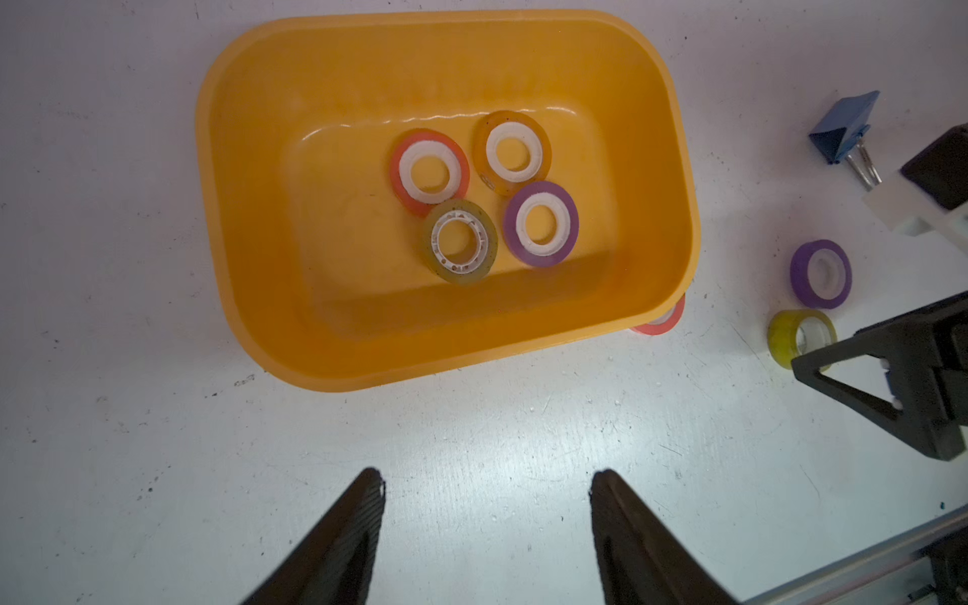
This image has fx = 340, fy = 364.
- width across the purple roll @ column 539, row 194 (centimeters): 5
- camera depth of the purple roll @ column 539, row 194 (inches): 9
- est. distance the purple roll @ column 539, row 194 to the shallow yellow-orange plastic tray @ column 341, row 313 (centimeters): 15
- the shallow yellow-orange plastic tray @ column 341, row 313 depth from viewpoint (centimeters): 22
